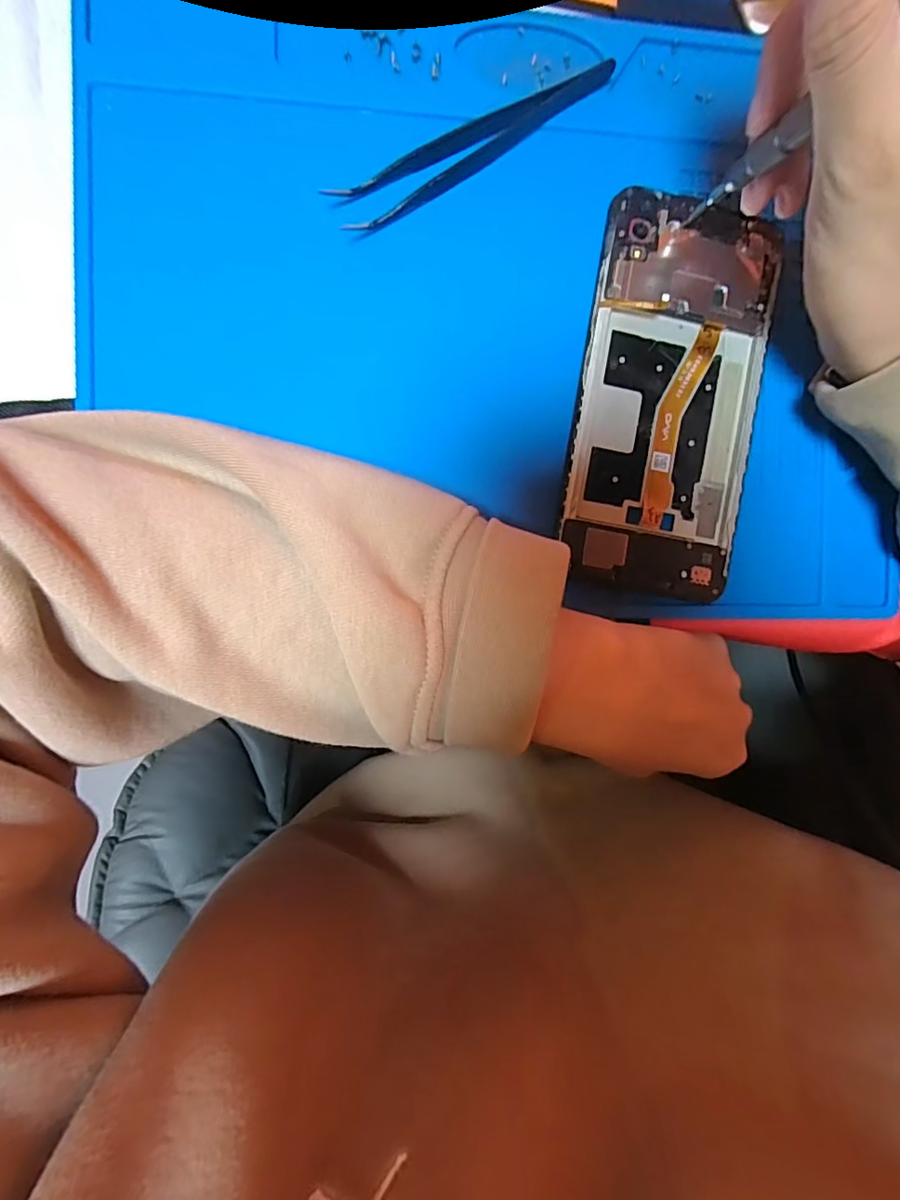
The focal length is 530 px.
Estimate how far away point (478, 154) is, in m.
0.19
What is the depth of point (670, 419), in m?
0.20
